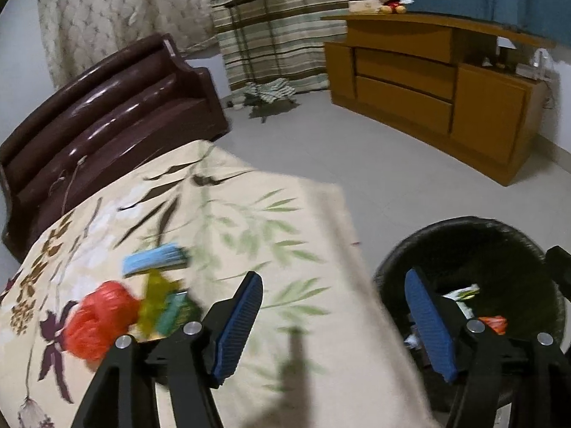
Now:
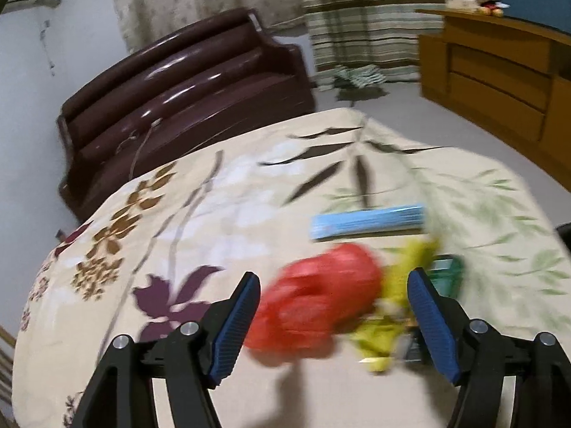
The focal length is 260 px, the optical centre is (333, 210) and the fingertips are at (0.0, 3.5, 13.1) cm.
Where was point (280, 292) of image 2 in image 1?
[76, 318]
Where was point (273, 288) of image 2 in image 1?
[75, 315]
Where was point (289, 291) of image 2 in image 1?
[80, 317]
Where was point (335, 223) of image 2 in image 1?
[129, 263]
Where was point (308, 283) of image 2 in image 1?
[89, 312]
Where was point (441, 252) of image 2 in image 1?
[186, 285]
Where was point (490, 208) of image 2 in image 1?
[254, 236]
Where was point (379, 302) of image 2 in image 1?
[132, 326]
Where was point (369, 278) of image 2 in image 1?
[119, 308]
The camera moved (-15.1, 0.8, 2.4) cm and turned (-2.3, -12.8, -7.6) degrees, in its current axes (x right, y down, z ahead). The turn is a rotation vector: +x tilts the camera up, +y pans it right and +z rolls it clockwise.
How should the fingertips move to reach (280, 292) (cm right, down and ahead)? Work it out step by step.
Match in image 1: (76, 318)
Lens distortion: too large to triangulate
Depth ≈ 13.6 cm
Right of the camera ≈ -2.9 cm
Down from the camera ≈ 4.5 cm
Offset = (right, down, depth) - fingertips = (-2.9, 4.5, 13.6) - (0.0, 3.5, 13.1) = (-2.9, 1.0, 0.5) cm
Would the fingertips close on that exact spot? maybe
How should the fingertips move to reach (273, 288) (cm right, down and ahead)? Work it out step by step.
Match in image 1: (75, 315)
Lens distortion: too large to triangulate
Depth ≈ 13.8 cm
Right of the camera ≈ -3.3 cm
Down from the camera ≈ 4.4 cm
Offset = (right, down, depth) - fingertips = (-3.3, 4.4, 13.8) - (0.0, 3.5, 13.1) = (-3.3, 0.9, 0.7) cm
Would the fingertips close on that exact spot? maybe
